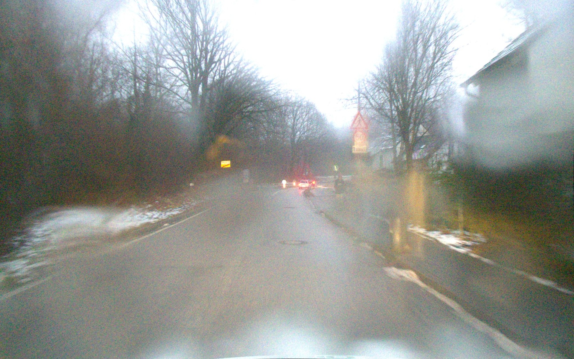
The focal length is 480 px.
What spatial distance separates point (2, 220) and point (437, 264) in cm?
1427

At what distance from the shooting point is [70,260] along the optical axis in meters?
9.03

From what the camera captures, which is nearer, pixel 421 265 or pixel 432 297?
pixel 432 297

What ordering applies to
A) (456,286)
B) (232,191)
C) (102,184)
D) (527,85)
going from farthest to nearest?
(232,191), (102,184), (527,85), (456,286)

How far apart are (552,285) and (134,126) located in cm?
2159

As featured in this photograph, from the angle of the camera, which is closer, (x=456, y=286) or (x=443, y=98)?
(x=456, y=286)

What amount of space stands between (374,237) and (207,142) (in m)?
34.0

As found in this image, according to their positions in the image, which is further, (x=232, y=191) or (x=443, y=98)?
(x=232, y=191)

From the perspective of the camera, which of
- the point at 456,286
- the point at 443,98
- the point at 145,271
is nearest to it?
the point at 456,286

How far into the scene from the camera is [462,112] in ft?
80.1

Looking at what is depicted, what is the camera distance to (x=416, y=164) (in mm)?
29330

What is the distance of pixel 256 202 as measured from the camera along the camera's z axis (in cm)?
4494

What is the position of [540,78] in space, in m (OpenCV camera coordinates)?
(6.95, -2.60, 13.50)

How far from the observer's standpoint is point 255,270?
8.42 m

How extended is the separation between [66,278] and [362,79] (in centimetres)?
2092

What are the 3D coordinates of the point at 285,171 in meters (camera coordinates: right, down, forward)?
(-1.10, -0.78, 78.92)

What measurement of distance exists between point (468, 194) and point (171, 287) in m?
5.52

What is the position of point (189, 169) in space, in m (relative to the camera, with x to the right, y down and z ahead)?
(-9.32, -0.60, 44.06)

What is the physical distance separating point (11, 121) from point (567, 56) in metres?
16.7

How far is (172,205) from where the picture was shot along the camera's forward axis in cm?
2649

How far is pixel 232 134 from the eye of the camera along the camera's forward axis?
4453 centimetres

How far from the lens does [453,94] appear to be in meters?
23.3

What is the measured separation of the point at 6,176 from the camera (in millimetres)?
15317
